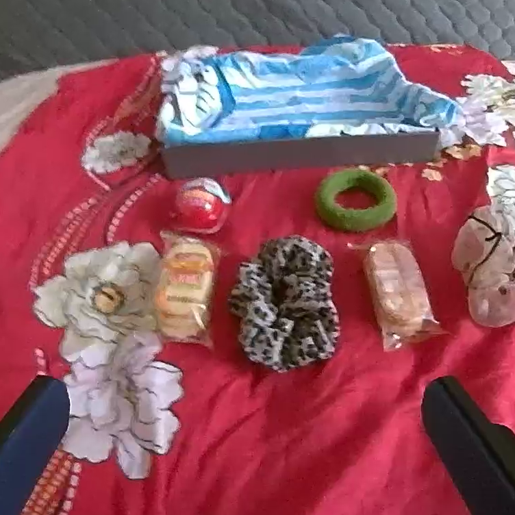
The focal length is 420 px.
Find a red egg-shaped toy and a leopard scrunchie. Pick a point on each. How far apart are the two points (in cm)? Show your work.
Red egg-shaped toy: at (199, 204), depth ≈ 36.0 cm
Leopard scrunchie: at (287, 301), depth ≈ 29.9 cm
Offset across the image ≈ 10.3 cm
Depth offset = 36.0 - 29.9 = 6.1 cm
Distance = sqrt(offset across the image^2 + depth offset^2) = sqrt(10.3^2 + 6.1^2) = 12.0 cm
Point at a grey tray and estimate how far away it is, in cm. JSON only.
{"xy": [300, 151], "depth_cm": 42.5}
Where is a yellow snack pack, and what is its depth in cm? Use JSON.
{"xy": [185, 287], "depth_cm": 30.3}
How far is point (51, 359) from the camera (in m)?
0.288
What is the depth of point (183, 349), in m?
0.291
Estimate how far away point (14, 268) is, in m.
0.352
